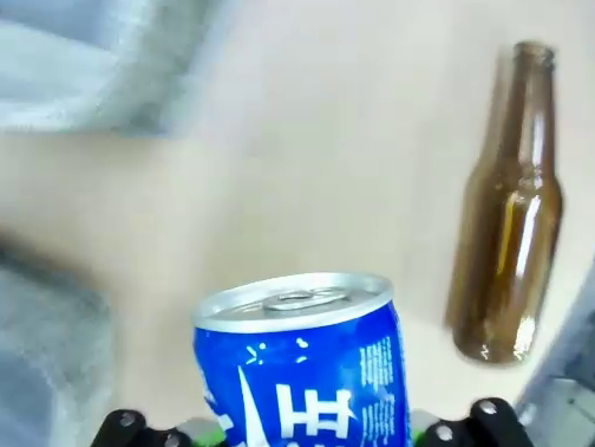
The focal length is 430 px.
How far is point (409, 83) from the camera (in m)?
0.215
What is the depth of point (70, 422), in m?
0.153
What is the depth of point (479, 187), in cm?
22.9
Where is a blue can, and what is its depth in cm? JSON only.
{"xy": [298, 352], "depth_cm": 8.5}
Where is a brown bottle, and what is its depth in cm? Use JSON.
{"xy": [521, 195], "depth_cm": 20.3}
